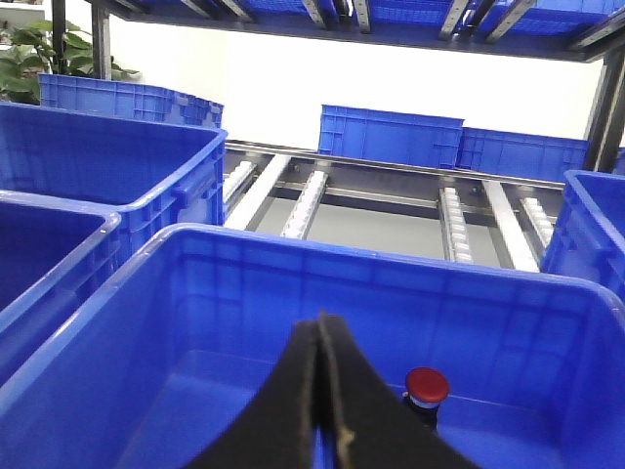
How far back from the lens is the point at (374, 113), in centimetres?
146.8 cm
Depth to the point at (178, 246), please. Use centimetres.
49.0 cm
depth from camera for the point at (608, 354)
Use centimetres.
40.4 cm
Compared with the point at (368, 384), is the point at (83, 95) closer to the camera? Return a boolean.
False
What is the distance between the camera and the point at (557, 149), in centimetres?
173.6 cm
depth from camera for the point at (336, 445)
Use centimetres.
7.2 cm
